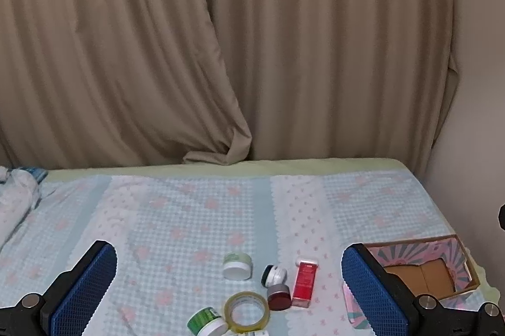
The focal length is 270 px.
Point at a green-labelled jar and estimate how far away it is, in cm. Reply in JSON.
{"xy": [205, 325], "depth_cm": 47.0}
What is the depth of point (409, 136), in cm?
95.6
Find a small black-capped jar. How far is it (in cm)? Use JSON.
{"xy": [274, 275], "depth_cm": 55.1}
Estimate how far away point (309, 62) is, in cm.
86.5
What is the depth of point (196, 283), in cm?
58.0
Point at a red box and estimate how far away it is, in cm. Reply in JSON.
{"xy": [304, 284], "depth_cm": 53.6}
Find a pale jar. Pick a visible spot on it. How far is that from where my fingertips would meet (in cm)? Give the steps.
Where the fingertips would meet: pixel (228, 240), depth ≈ 13.1 cm
Pale jar: pixel (237, 266), depth ≈ 58.7 cm
Ahead = object depth - fingertip depth = 58.7 - 13.1 = 45.6 cm
Right of the fingertips ≈ 1.8 cm
Down from the fingertips ≈ 18.6 cm
Distance = √(ahead² + right² + down²) = √(45.6² + 1.8² + 18.6²) = 49.3 cm
